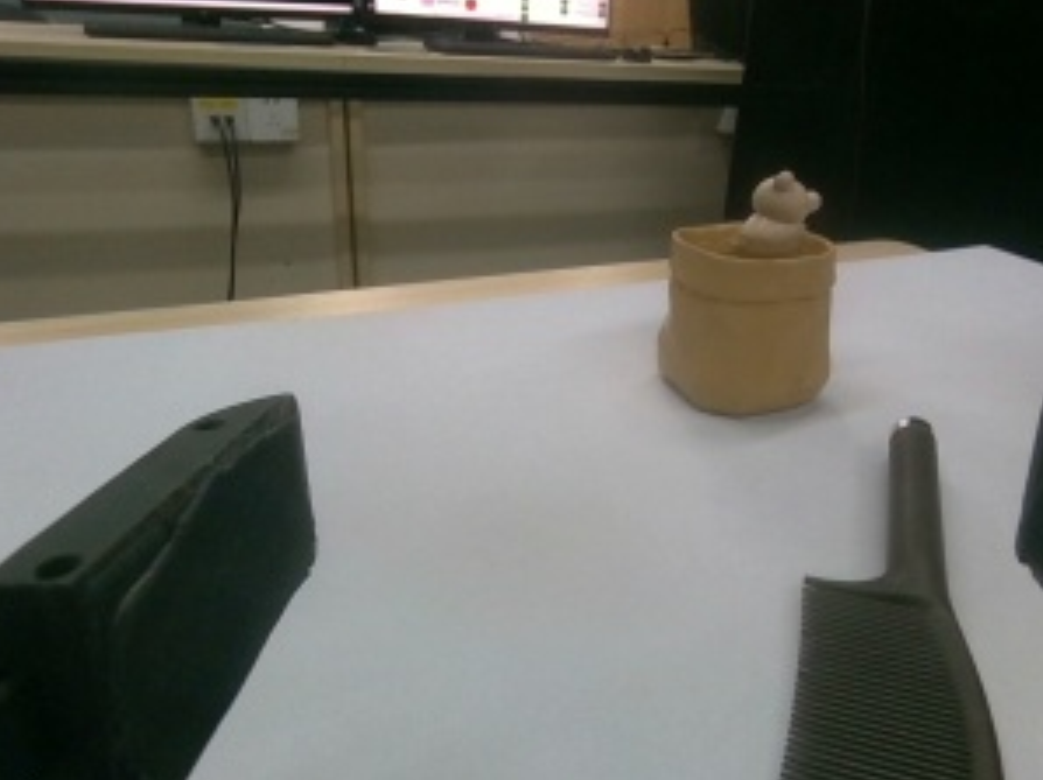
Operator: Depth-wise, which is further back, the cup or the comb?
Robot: The cup is the farther one.
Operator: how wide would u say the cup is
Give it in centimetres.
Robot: Just about 7.4 cm.
